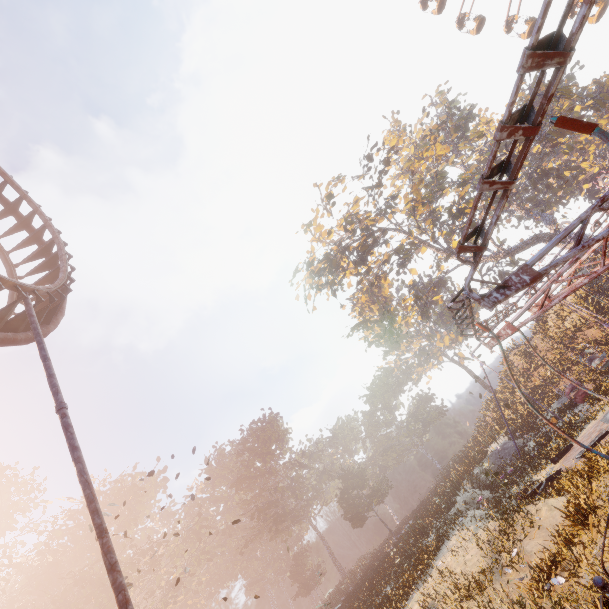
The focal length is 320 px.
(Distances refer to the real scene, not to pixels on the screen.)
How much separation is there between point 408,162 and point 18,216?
3351 centimetres

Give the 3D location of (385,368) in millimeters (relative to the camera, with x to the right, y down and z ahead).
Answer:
(14126, 11074, 55089)

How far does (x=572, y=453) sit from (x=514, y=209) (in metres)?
32.7

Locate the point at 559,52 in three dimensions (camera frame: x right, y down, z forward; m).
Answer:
(1.09, -1.07, 1.36)

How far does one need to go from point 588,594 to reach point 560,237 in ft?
25.7

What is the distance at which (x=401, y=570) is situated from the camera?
16414 mm

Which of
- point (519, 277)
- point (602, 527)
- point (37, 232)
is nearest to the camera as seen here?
point (519, 277)

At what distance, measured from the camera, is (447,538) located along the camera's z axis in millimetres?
13735

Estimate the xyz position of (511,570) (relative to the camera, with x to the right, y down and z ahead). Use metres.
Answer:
(5.58, 7.15, 8.45)

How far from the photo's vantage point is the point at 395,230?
112ft

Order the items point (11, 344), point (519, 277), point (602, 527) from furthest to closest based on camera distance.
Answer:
point (11, 344) > point (602, 527) > point (519, 277)

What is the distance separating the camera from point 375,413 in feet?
184

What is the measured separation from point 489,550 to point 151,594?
52.6 meters

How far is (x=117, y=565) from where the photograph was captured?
4576mm

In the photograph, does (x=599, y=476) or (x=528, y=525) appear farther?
(x=528, y=525)

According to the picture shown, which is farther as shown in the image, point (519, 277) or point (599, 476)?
point (599, 476)

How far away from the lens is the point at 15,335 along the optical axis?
834cm

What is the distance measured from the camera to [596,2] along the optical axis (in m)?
27.8

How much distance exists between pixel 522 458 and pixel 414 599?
11.0 metres

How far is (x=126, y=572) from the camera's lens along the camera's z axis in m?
38.7

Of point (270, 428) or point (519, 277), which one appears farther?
point (270, 428)

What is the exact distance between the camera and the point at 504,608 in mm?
7443

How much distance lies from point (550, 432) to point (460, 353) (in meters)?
16.7
